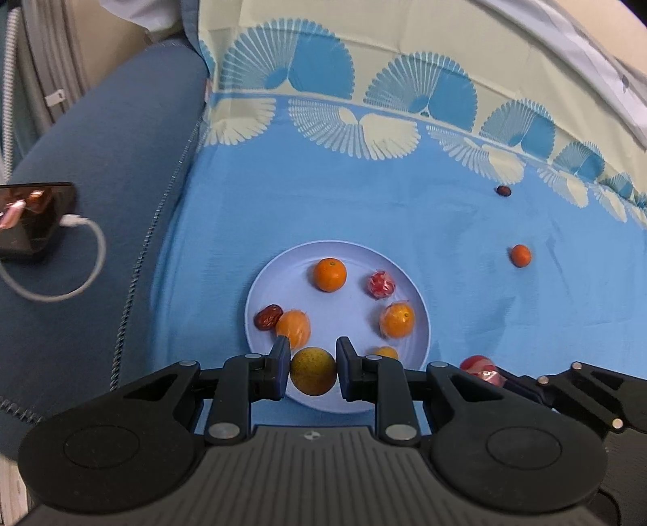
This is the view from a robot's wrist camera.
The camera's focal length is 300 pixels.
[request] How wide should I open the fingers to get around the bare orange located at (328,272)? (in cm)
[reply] 3.8 cm
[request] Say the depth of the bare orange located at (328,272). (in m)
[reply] 0.332 m
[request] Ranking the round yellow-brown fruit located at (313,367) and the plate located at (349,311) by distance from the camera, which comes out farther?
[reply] The plate
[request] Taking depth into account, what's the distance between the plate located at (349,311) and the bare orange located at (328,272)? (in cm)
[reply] 4.9 cm
